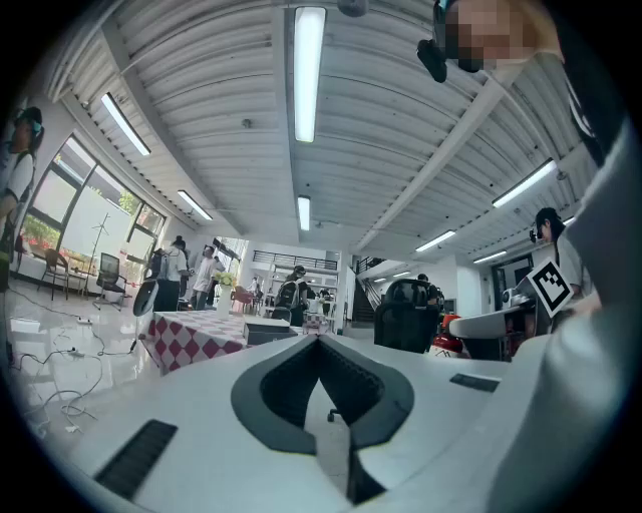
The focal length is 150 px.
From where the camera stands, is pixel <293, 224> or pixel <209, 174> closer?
pixel <209, 174>
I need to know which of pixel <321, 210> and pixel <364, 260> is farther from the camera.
pixel <364, 260>
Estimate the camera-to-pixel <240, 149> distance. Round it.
1.9 meters
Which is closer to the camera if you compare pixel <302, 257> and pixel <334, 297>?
pixel <334, 297>
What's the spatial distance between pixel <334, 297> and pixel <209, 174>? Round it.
4.4 meters
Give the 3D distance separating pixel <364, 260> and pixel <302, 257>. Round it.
2.3 meters
